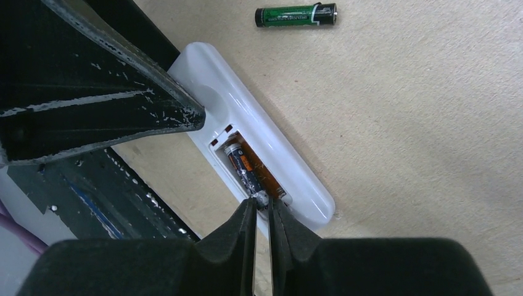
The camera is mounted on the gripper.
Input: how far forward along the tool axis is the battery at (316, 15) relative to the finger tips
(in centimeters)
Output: 5.8
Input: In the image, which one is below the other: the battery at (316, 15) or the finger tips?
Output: the finger tips
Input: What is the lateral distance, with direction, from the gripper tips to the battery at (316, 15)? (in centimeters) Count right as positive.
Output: 2.7
